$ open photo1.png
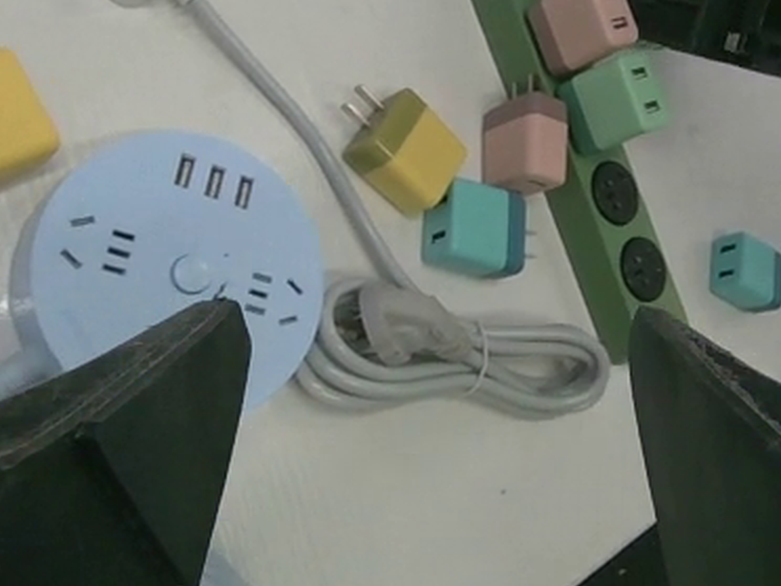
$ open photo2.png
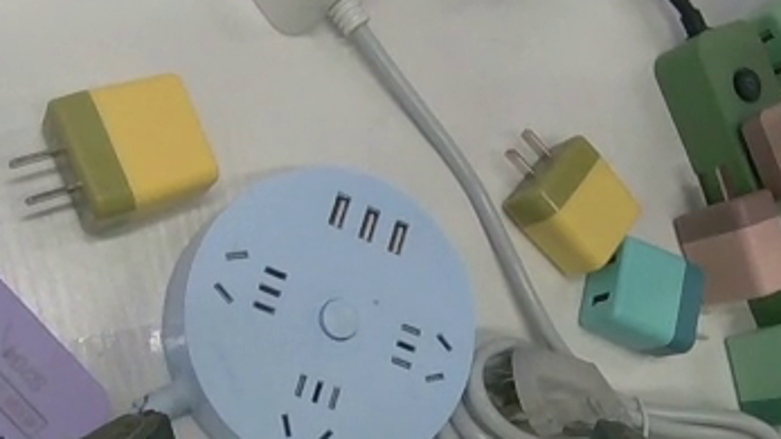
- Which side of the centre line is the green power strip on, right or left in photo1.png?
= right
